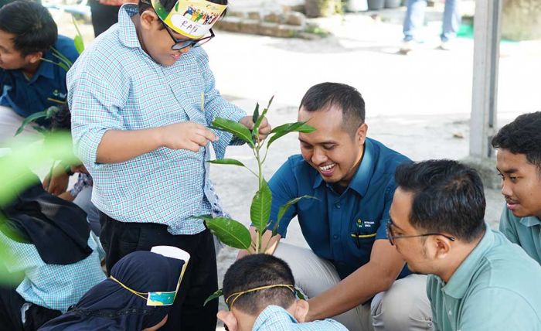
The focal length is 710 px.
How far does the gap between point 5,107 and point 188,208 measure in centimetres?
175

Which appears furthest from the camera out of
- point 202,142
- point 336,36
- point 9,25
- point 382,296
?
point 336,36

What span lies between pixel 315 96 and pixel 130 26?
0.75 m

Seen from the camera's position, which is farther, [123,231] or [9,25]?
[9,25]

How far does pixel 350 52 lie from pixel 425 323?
6.35 metres

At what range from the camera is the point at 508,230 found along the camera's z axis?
9.40 feet

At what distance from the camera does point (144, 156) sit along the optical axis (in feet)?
8.88

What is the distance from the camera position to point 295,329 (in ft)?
6.62

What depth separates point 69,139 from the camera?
3566 mm

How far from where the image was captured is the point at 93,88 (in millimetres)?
2545

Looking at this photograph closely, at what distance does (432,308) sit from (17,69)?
101 inches

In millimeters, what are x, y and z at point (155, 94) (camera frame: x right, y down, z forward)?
(-435, -268, 2693)

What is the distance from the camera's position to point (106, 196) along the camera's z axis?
107 inches

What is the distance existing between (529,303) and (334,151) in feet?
3.39

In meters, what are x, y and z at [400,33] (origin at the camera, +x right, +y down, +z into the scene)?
(1.76, -1.78, 9.61)

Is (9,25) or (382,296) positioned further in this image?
(9,25)

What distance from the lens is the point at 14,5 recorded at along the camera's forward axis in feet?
12.0

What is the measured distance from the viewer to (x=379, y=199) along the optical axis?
2857 millimetres

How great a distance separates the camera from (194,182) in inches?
112

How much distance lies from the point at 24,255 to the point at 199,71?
105cm

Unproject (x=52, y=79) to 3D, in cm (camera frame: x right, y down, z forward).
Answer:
(-119, -47, 389)

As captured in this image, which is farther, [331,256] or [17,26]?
[17,26]

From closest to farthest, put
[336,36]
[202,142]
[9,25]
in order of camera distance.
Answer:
1. [202,142]
2. [9,25]
3. [336,36]
